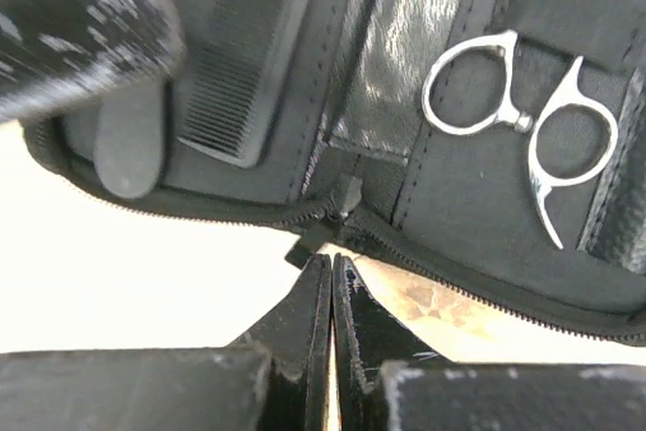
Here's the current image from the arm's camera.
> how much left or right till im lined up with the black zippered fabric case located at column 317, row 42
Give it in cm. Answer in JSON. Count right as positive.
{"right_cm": -0.5}
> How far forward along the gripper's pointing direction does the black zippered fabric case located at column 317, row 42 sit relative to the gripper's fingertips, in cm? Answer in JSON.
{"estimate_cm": 5.3}
